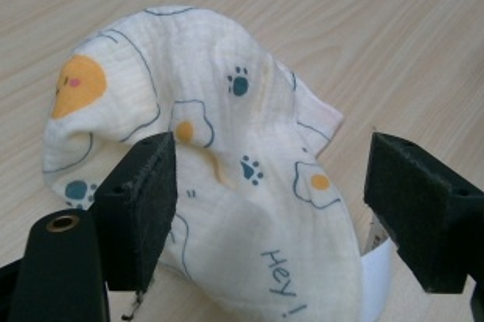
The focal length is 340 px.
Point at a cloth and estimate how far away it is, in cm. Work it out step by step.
Location: (173, 72)
Endpoints: (69, 57), (359, 251)
Size in pixels = √((359 − 69)² + (251 − 57)²) = 349 px
True size ≈ 16.2 cm
Distance = focal length × true size / size in pixels = 340 × 16.2 / 349 = 15.8 cm
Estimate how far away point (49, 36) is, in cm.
22.9
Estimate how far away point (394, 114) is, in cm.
22.1
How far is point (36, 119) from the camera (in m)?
0.20
